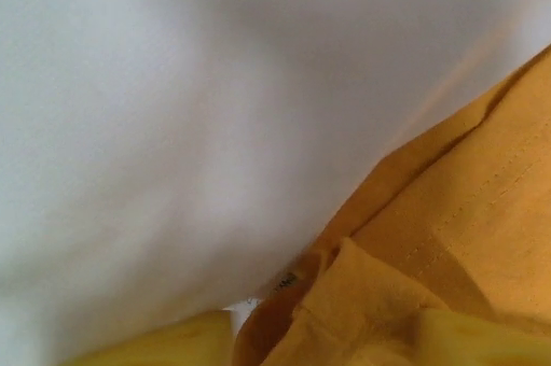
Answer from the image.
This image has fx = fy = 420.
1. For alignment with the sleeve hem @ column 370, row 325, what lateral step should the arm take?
Right by 0.010 m
